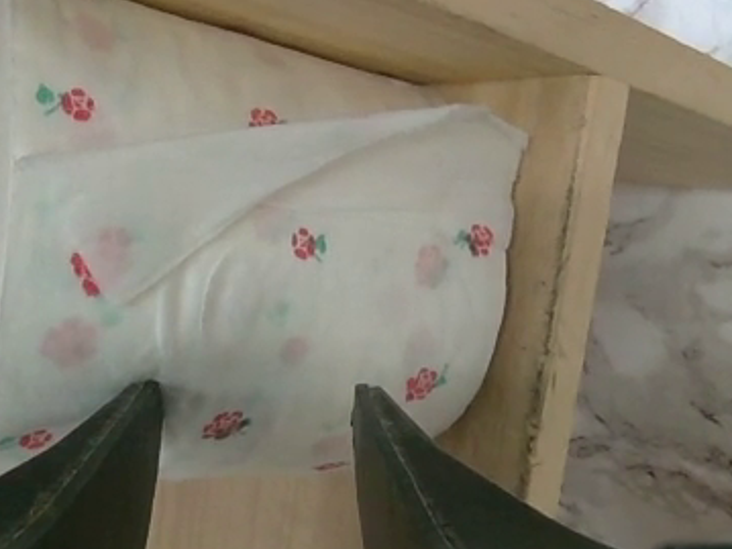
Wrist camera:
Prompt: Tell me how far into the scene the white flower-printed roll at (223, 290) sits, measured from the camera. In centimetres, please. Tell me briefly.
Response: Roughly 15.6 centimetres.

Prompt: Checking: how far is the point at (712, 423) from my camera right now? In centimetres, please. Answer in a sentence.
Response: Its depth is about 37.6 centimetres.

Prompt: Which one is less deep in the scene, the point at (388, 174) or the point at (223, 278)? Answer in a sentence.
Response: The point at (223, 278) is the nearer one.

